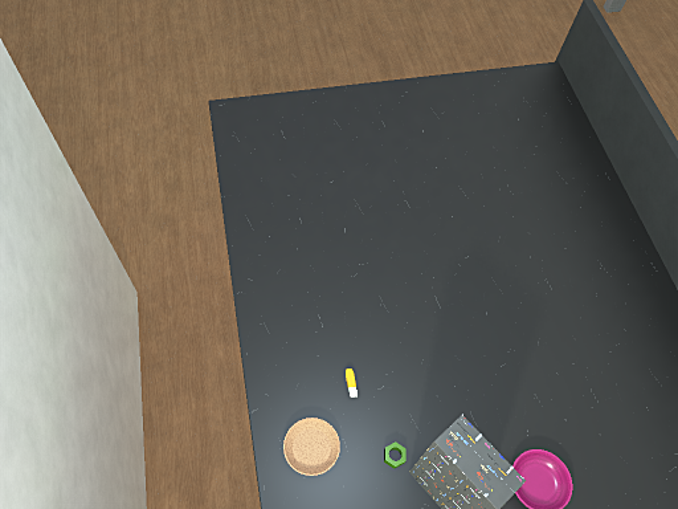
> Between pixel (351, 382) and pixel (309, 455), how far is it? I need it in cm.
13.2 cm
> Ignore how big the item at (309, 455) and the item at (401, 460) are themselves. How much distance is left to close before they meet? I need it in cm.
7.0 cm
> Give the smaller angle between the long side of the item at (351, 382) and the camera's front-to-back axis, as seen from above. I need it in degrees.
15 deg
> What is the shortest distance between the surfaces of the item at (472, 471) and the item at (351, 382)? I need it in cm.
13.9 cm
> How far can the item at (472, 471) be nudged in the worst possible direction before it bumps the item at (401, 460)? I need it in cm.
1.4 cm
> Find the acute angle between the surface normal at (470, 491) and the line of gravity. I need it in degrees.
89 deg
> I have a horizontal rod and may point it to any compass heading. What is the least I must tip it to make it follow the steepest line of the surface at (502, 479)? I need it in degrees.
0 deg
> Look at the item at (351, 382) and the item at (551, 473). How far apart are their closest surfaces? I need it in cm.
26.0 cm
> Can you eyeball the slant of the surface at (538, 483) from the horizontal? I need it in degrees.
0 deg
